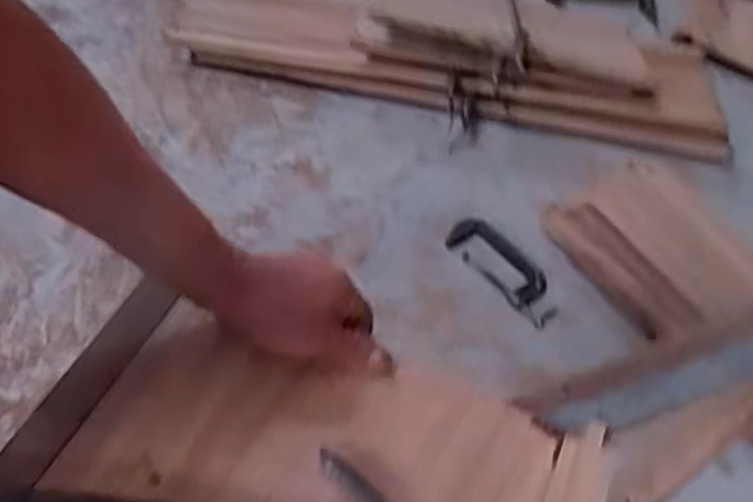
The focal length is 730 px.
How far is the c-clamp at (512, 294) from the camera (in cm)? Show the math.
Opposite edges: (455, 223), (556, 314)
Actual size ≈ 29.4 cm
Size in the image = √((556 − 455)² + (314 − 223)²) = 136 px
Depth = focal length × actual size ÷ size in the image = 730 × 29.4 ÷ 136 = 157.8 cm
